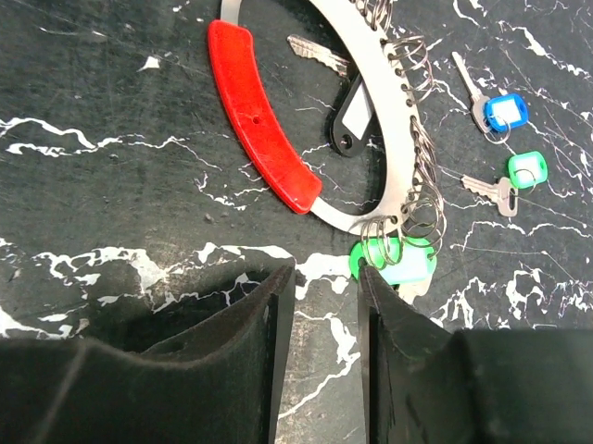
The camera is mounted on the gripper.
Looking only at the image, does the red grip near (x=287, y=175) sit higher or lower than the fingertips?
The red grip near (x=287, y=175) is higher in the image.
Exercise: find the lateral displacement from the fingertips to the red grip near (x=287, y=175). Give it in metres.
That's 0.014 metres left.
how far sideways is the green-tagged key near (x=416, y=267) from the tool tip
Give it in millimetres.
Maybe 43 millimetres right.
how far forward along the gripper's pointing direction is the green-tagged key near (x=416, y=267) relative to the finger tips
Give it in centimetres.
I'd say 2.6 centimetres.
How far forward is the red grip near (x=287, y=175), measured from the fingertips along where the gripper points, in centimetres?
Approx. 3.7 centimetres.
